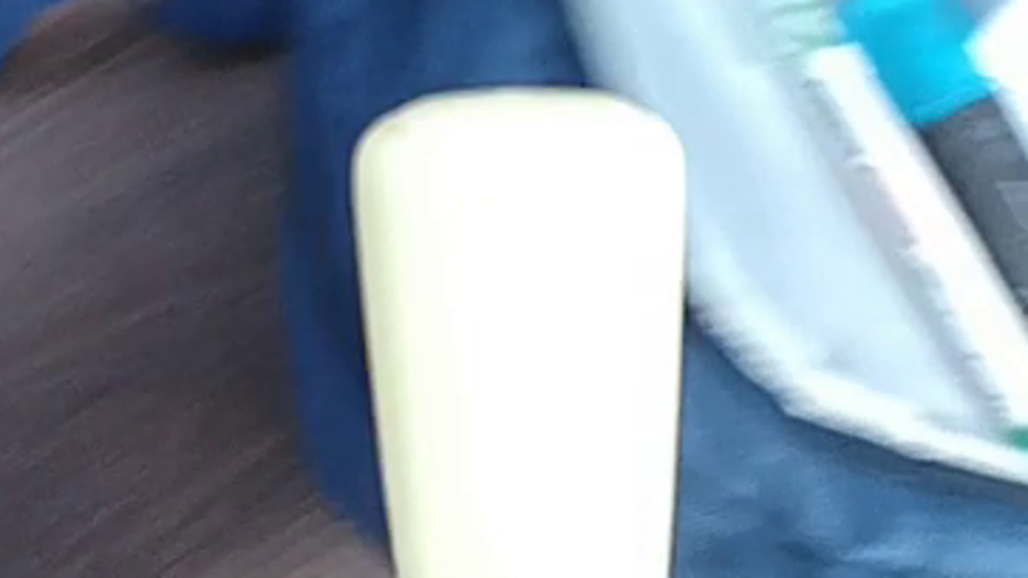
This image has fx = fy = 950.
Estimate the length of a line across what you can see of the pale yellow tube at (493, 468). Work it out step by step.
Real size ≈ 2.2 cm
Edges: (383, 468), (675, 468)
Apparent size = 675 - 383 = 292 px
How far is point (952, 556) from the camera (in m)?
0.137
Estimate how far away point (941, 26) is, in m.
0.188
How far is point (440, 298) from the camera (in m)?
0.064
